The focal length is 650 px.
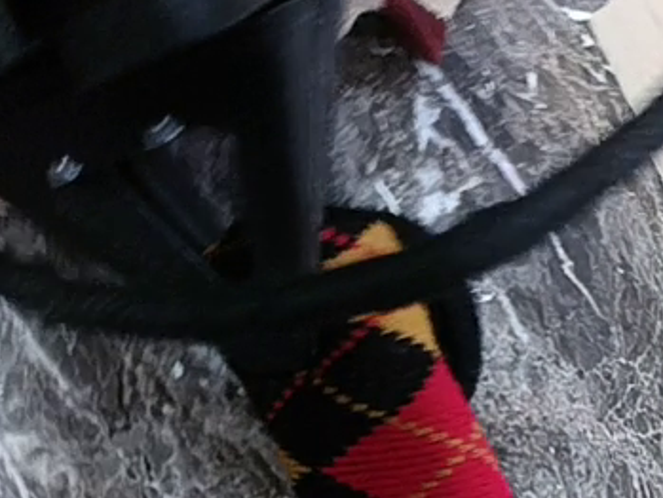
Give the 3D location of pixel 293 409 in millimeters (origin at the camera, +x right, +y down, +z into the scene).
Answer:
(-8, 35, 137)

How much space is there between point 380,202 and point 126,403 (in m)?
0.090

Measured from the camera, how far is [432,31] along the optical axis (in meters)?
0.206

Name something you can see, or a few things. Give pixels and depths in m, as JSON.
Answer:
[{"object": "argyle sock", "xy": [390, 447], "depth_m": 0.128}]

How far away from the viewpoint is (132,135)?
101mm

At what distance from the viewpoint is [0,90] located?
93 millimetres

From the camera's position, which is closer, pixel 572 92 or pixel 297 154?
pixel 297 154

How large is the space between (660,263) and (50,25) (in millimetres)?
228

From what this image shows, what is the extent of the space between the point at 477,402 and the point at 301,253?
0.087 m

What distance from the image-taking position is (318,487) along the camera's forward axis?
0.438 feet

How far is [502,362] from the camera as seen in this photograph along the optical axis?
186 millimetres

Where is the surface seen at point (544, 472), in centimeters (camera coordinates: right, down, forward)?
(6.4, 6.6, 18.0)

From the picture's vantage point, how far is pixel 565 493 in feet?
0.594

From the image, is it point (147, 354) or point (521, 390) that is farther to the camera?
point (521, 390)

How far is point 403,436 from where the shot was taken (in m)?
0.128

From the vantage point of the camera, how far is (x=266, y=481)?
149mm

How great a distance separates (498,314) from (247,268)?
0.278 ft

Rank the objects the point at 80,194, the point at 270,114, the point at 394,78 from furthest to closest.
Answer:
the point at 394,78 > the point at 80,194 > the point at 270,114
